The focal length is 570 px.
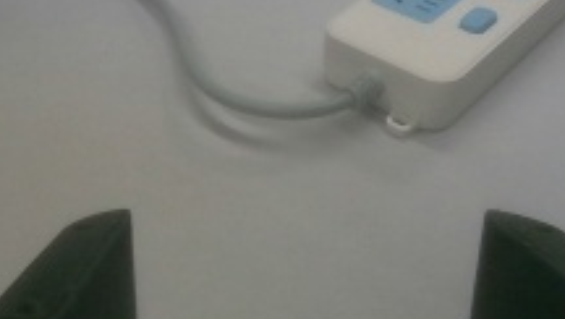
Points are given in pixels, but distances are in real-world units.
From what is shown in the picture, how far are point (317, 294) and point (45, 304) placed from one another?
0.146m

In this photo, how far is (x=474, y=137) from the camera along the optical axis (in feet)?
0.848

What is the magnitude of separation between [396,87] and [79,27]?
192 millimetres

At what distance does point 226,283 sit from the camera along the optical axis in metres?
0.208

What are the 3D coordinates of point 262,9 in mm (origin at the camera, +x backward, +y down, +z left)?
(-341, -87, 12)

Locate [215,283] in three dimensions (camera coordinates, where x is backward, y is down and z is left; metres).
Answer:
(-0.208, 0.046, 0.025)

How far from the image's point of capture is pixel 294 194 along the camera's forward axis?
238mm

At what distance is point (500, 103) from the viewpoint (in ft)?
0.901

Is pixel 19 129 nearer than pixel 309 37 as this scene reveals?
Yes

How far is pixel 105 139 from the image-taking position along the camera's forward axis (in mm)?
266

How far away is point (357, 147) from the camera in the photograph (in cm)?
25.7

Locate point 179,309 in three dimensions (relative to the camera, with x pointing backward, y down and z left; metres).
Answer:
(-0.201, 0.055, 0.038)

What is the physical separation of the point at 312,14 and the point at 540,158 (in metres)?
0.151

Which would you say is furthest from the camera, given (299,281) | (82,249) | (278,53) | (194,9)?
(194,9)

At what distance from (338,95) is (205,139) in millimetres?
64

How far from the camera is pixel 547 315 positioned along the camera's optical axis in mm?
79

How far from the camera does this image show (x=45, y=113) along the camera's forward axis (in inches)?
11.07

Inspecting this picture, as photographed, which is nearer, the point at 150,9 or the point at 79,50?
the point at 79,50

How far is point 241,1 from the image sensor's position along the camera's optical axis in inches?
13.71

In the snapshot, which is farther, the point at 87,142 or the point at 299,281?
the point at 87,142

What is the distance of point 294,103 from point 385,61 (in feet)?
0.161

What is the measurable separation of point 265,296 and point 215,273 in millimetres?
22

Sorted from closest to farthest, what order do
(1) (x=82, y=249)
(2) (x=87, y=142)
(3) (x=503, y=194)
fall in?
(1) (x=82, y=249), (3) (x=503, y=194), (2) (x=87, y=142)
